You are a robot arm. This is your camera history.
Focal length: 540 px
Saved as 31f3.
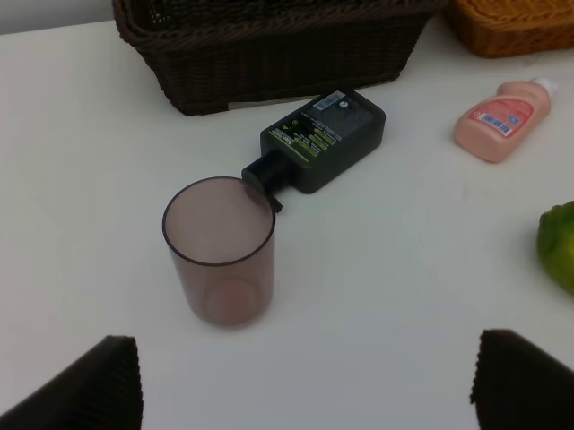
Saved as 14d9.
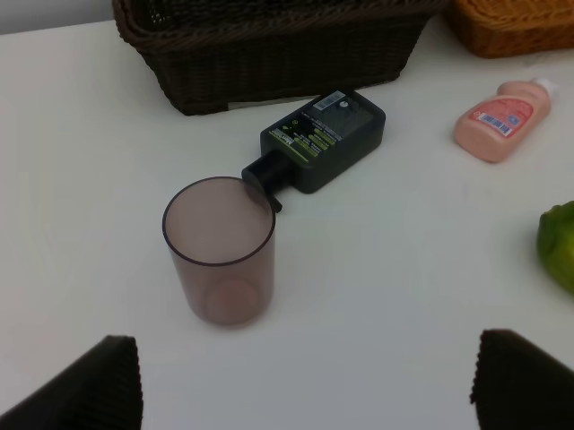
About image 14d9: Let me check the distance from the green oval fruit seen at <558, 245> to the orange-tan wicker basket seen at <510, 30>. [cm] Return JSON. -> {"value_cm": 25.1}
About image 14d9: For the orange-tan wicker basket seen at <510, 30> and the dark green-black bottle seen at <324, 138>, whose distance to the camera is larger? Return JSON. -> {"value": "orange-tan wicker basket"}
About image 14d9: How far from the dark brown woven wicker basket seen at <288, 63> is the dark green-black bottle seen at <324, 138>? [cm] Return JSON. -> {"value_cm": 9.2}
